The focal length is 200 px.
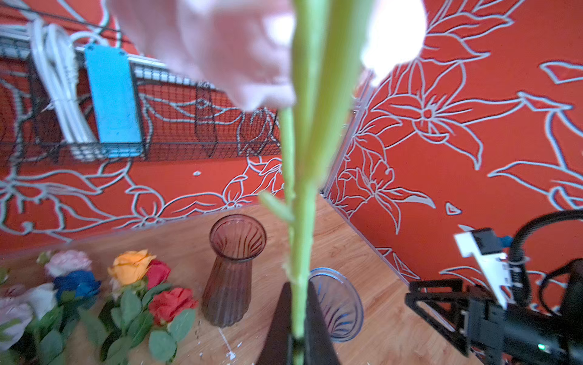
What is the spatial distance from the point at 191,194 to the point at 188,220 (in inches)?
2.86

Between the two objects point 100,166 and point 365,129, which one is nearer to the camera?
point 100,166

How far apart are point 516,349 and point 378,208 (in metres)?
0.574

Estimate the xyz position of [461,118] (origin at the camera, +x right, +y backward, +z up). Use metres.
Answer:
(0.468, -0.579, 0.150)

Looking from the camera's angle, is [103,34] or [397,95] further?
[397,95]

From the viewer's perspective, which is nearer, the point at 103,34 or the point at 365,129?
the point at 103,34

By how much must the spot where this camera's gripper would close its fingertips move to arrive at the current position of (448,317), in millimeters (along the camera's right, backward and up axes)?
(232, -218, -152)

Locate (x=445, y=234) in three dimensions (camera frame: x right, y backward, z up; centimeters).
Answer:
(46.4, -63.7, -17.3)

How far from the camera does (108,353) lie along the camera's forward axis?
332 mm

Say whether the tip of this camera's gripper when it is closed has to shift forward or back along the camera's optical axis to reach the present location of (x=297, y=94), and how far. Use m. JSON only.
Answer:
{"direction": "back", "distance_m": 0.053}

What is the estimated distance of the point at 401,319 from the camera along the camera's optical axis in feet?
1.843

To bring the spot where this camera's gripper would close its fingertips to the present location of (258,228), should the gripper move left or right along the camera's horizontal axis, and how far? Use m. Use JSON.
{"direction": "left", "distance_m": 0.072}

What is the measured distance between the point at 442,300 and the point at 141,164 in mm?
642

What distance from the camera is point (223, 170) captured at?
637 millimetres

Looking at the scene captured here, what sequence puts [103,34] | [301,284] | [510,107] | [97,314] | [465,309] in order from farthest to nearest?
[510,107]
[97,314]
[103,34]
[465,309]
[301,284]

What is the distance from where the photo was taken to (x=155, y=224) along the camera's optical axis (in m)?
0.585

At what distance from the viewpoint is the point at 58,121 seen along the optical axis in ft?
1.042

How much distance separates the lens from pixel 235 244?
398 millimetres

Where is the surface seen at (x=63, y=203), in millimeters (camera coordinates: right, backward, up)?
(-511, -446, -57)

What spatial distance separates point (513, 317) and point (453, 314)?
0.064 meters

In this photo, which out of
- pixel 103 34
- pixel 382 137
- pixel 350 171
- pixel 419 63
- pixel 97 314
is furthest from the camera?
pixel 350 171

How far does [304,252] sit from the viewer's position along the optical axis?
2.45 inches

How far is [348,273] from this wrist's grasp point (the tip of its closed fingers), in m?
0.610

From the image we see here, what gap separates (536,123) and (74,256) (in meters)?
1.029

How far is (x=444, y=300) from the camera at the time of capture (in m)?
0.279

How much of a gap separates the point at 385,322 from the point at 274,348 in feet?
2.051

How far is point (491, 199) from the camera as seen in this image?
54.7cm
